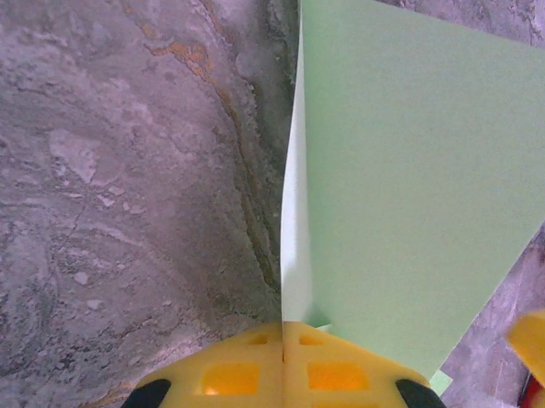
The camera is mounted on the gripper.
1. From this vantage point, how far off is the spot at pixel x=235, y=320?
It's about 0.106 meters away.
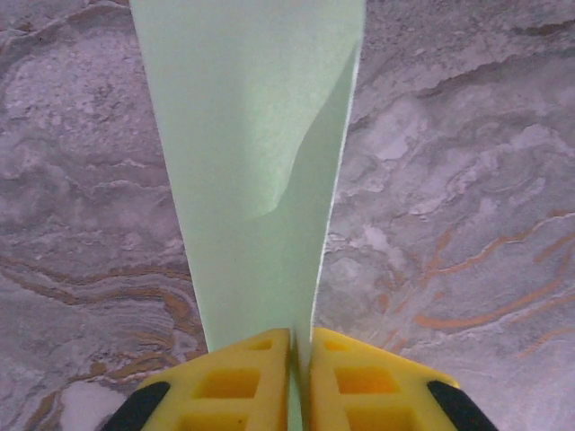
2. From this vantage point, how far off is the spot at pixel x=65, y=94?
It's about 0.134 meters away.
